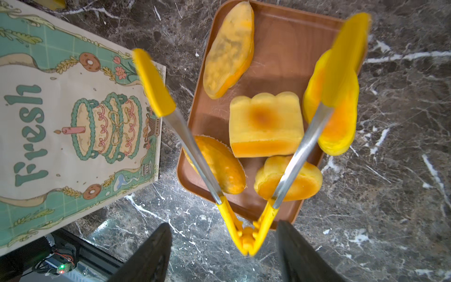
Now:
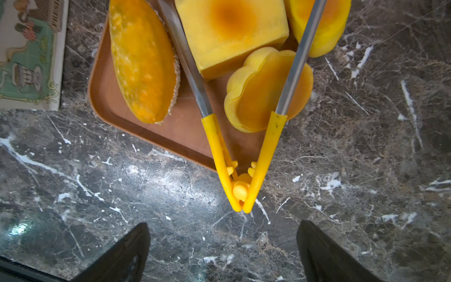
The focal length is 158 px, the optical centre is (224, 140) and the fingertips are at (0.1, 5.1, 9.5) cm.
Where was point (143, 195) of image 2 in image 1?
[210, 235]
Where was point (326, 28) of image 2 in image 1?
[337, 142]
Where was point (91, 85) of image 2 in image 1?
[178, 167]
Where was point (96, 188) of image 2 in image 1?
[180, 228]
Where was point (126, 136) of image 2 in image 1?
[198, 197]
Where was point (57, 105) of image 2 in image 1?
[157, 177]
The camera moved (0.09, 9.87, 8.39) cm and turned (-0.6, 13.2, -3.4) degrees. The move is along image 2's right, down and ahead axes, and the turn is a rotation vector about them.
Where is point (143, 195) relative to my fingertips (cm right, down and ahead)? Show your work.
Same point in image 1: (210, 235)
Lens distortion: small, but non-square pixels can throw off triangulation
Depth by eye ≈ 21.6 cm
Right of the camera ≈ -11.1 cm
Down from the camera ≈ 7.1 cm
Offset = (right, down, depth) - fingertips = (-11.1, 7.1, 21.6) - (0.1, 5.1, 9.5) = (-11.2, 2.0, 12.1) cm
Would closing now pinch that exact spot? no
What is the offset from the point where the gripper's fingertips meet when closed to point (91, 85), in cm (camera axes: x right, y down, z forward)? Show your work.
Same point in image 1: (178, 167)
Lens distortion: small, but non-square pixels can throw off triangulation
Depth by eye ≈ 18.6 cm
Right of the camera ≈ -15.7 cm
Down from the camera ≈ -6.0 cm
Offset = (right, down, depth) - fingertips = (-15.7, -6.0, 18.6) - (0.1, 5.1, 9.5) = (-15.8, -11.1, 9.1) cm
Would closing now pinch that exact spot? no
